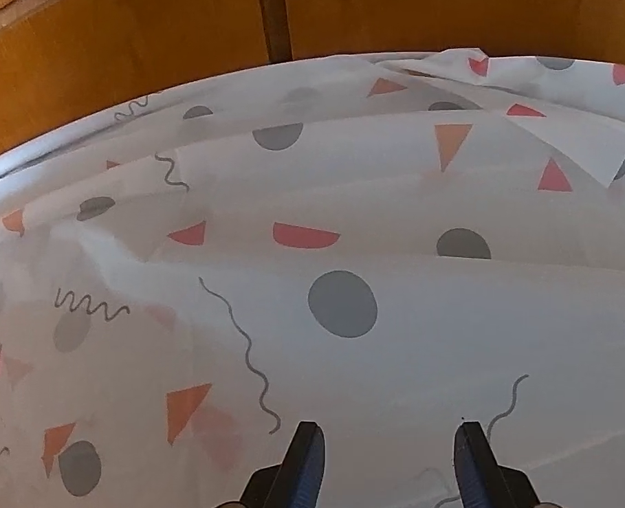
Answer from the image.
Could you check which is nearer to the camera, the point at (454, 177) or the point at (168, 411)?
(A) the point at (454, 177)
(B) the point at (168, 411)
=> B
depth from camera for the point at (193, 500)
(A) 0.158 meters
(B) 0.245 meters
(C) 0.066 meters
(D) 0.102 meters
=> A
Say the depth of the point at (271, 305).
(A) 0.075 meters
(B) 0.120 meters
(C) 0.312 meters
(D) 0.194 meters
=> D
